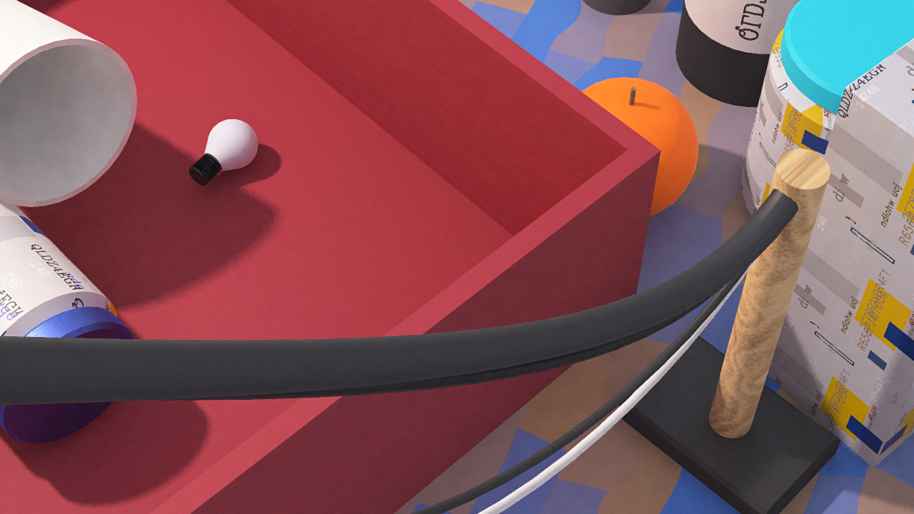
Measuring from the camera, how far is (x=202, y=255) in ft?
2.409

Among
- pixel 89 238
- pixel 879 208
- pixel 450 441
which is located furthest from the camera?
pixel 89 238

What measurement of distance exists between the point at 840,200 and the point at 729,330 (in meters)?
0.142

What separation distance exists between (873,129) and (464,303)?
0.165 m

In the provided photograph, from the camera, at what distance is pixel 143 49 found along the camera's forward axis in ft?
2.686

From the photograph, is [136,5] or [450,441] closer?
[450,441]

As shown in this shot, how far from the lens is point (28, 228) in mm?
668

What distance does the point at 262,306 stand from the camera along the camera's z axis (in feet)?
2.349

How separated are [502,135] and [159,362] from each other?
426 millimetres

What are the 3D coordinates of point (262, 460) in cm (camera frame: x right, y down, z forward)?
(-6.9, 7.3, 53.5)

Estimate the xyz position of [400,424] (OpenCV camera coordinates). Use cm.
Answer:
(-2.3, 6.7, 60.1)

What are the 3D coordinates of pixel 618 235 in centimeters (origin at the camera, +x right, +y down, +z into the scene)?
(7.0, -0.9, 64.5)

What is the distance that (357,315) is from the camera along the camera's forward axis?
0.713 metres

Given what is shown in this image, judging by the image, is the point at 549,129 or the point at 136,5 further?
the point at 136,5

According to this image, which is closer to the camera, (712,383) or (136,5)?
(712,383)

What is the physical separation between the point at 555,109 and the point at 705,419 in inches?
6.02

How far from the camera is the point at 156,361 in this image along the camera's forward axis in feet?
0.923

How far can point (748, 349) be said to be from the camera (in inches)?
23.80

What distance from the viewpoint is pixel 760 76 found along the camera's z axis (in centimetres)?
78.0

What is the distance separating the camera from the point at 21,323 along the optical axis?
0.624 meters

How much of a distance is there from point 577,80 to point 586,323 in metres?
0.381

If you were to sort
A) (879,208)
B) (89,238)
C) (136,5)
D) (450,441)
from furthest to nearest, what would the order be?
(136,5), (89,238), (450,441), (879,208)

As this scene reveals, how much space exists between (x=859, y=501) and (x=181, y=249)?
0.340 metres
